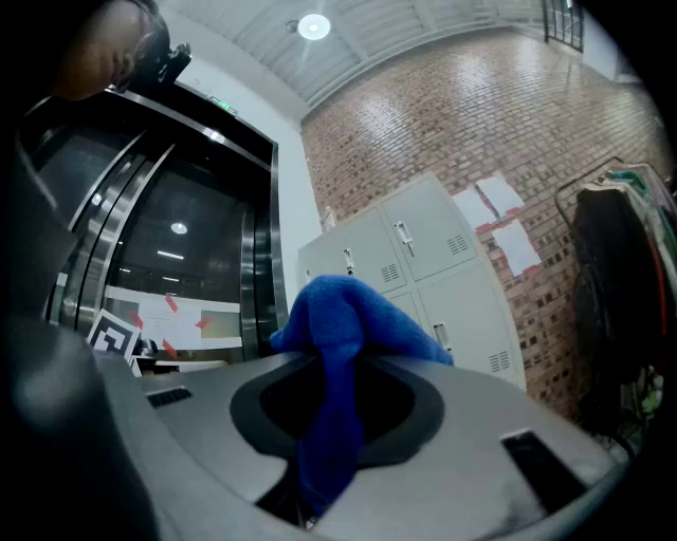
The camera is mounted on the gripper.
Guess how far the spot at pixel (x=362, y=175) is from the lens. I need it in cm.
140.2
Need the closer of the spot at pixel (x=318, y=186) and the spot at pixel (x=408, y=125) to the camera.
spot at pixel (x=408, y=125)
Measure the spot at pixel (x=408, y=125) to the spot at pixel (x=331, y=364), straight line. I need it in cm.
196.7
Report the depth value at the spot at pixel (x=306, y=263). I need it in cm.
95.5
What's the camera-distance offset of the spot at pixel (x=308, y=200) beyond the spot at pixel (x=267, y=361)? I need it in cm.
152.8
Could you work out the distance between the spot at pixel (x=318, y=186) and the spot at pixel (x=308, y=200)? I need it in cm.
30.5
